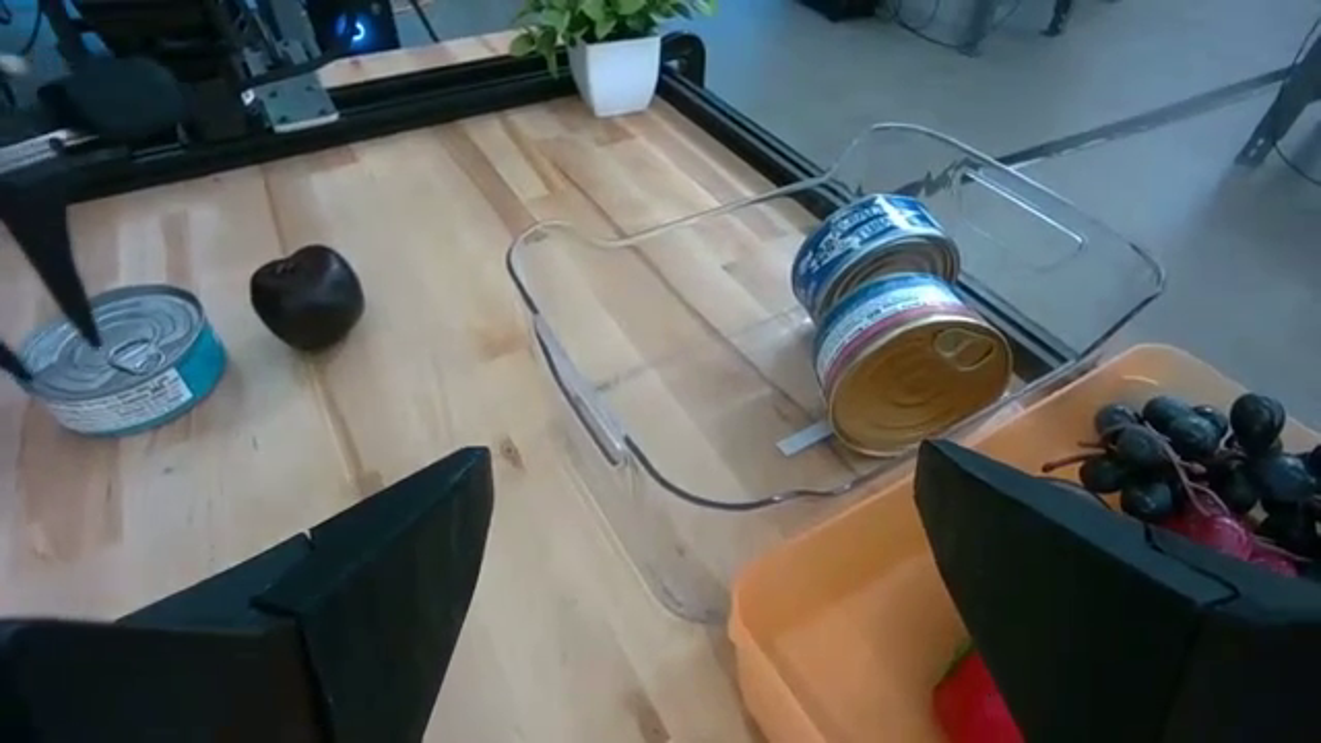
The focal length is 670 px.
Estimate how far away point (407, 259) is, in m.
0.452
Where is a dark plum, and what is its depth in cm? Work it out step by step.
Location: (306, 296)
Edge pixels: (263, 322), (355, 276)
Span in the image = sqrt((355 - 263)^2 + (322 - 276)^2) = 103 px
True span: about 5.4 cm
Distance from the camera = focal length * true span / span in the image = 670 * 5.4 / 103 = 35.1 cm
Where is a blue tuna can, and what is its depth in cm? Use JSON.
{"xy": [124, 362], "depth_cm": 33.3}
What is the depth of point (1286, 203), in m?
2.145
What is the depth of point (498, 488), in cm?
32.6
